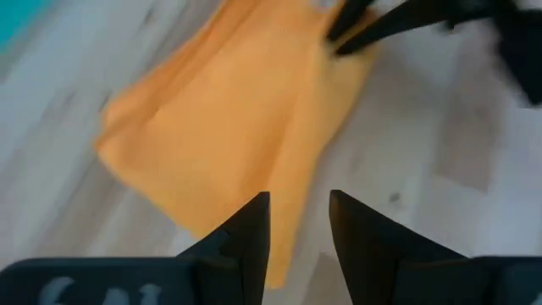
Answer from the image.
Operator check: the orange towel at <221, 127> left or right of TCP?
1) left
2) right

1

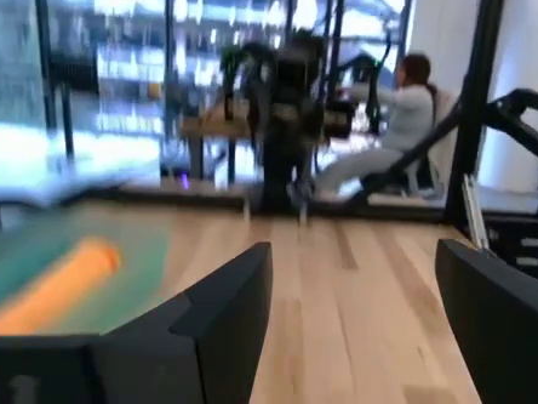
Operator check: the orange towel at <30, 312> left or right of TCP?
1) left
2) right

1

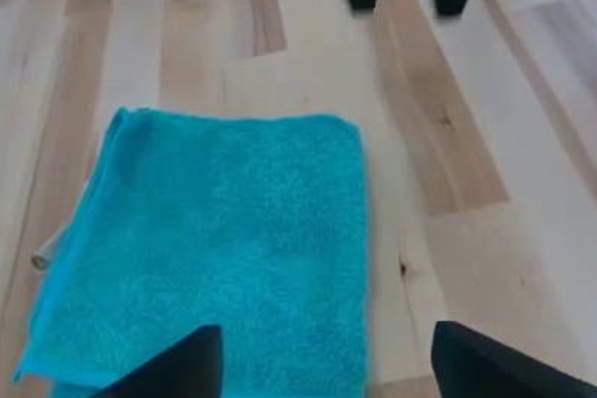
Operator check: the turquoise towel at <213, 238> left or right of TCP?
1) left
2) right

1

